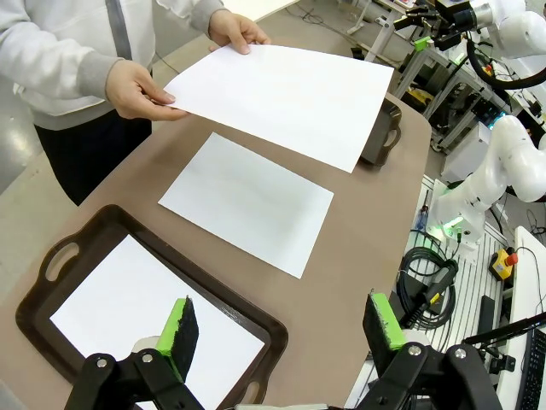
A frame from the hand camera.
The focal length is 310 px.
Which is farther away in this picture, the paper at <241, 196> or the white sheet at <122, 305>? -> paper
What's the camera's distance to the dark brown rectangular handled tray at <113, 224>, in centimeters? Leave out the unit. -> 50.0
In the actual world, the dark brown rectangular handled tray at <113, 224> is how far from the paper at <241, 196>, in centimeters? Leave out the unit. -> 25.3
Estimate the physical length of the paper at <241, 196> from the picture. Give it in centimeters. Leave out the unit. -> 29.8
